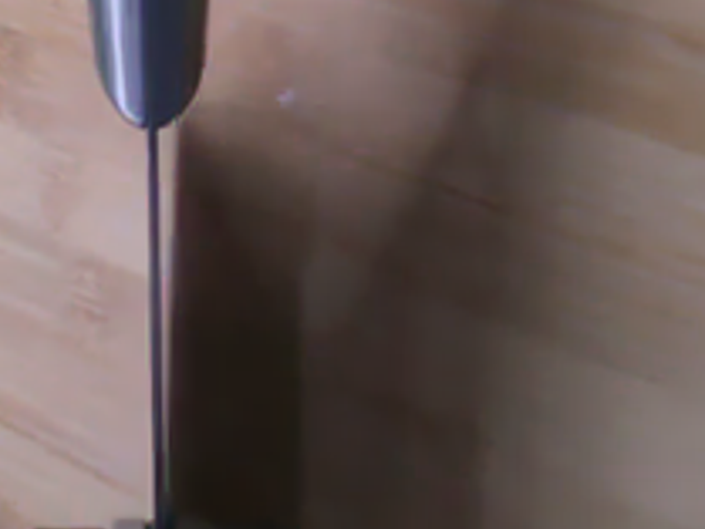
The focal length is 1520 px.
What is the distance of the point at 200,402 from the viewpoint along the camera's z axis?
0.305m

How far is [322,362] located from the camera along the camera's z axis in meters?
0.292

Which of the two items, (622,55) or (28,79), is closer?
(622,55)

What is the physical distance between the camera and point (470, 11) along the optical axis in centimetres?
27.8

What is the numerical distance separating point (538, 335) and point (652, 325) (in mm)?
20

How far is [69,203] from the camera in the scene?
0.320m

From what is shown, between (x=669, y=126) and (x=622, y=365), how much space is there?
41mm

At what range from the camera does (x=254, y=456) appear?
29.9 cm

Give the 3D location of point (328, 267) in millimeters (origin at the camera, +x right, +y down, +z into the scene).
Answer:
(-4, 1, 291)

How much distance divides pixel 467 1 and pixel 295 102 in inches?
1.55

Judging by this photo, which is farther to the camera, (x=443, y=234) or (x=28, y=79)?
(x=28, y=79)

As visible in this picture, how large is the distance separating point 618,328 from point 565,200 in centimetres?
2.3

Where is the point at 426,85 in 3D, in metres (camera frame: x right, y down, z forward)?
(0.014, -0.033, 0.281)

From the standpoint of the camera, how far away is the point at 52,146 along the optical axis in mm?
322

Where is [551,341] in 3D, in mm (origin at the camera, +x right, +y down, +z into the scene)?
(34, 13, 271)

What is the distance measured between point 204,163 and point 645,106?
0.089 meters

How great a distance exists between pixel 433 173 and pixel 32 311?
0.098 meters

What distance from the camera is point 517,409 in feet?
0.899

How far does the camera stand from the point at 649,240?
26.3cm

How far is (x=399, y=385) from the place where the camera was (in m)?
0.284
